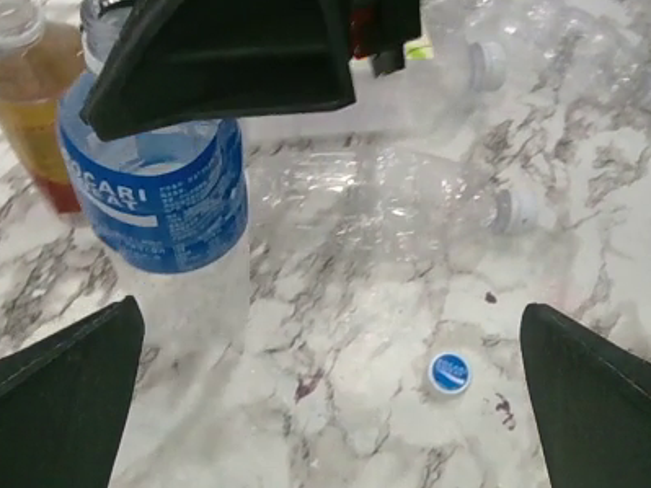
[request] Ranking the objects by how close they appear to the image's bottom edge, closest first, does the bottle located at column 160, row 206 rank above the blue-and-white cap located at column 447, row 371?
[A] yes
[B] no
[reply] [B] no
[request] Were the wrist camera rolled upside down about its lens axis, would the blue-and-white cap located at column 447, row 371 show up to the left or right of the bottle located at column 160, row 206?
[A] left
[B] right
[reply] [A] left
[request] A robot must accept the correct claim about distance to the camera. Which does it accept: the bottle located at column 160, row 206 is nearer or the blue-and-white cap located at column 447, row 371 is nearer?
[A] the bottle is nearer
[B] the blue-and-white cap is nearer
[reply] [A] the bottle is nearer
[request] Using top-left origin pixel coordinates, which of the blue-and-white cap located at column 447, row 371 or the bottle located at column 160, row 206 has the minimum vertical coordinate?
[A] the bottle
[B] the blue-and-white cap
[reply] [A] the bottle
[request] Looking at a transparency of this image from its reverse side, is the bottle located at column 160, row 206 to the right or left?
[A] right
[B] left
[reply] [A] right
